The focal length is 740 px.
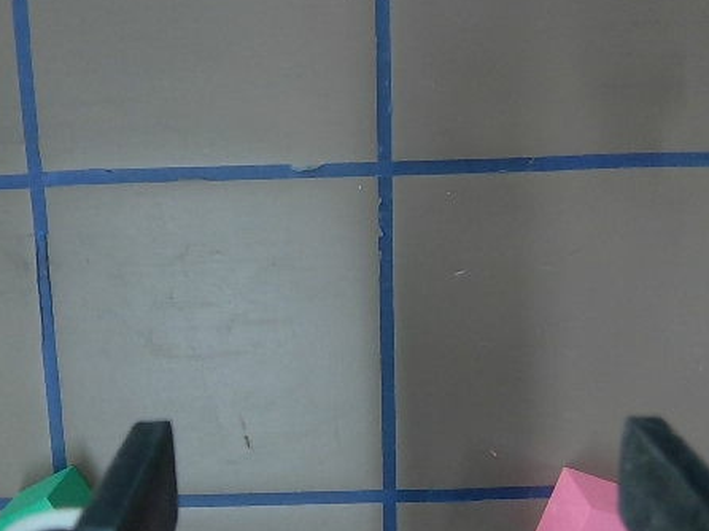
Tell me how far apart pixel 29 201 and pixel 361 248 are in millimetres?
229

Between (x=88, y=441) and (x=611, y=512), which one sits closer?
(x=611, y=512)

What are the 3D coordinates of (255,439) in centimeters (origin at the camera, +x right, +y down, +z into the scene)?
(-7.1, 12.5, 53.4)

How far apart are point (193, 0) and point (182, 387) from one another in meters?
0.264

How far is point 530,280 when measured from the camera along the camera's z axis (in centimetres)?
51.6

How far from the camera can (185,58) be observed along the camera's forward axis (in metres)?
0.489

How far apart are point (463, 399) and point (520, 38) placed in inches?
9.84

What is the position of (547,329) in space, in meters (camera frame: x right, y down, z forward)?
(0.135, 0.045, 0.522)

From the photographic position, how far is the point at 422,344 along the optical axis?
1.716ft

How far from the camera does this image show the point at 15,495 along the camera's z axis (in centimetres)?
53.9

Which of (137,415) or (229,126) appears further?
(137,415)

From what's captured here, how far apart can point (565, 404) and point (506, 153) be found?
0.599ft

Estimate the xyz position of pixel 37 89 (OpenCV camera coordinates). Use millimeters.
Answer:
(-212, -117, 491)

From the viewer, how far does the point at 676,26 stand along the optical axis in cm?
48.9

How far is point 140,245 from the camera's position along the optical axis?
509 mm

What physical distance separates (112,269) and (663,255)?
0.380 metres

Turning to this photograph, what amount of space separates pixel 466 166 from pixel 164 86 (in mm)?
209

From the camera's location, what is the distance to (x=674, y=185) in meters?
0.506

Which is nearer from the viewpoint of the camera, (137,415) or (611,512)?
(611,512)

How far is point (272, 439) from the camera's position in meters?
0.534

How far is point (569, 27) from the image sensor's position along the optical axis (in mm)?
488
